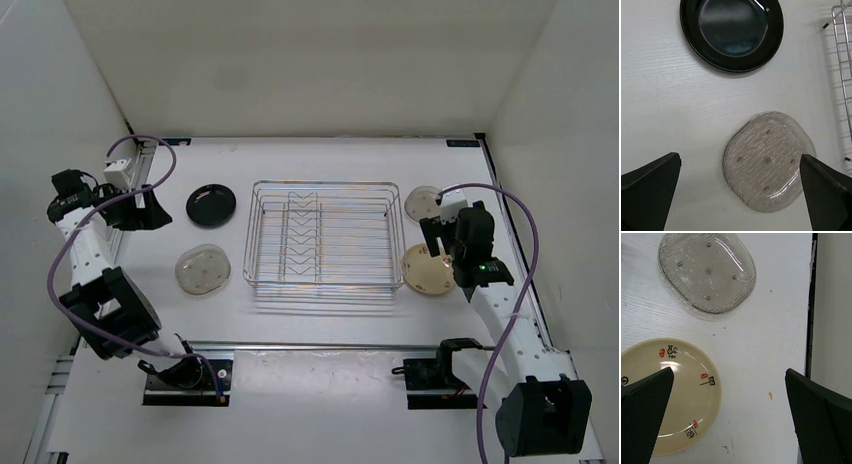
Is the gap between the fingertips and the black plate at (732, 30) smaller than 4 in? True or false?
False.
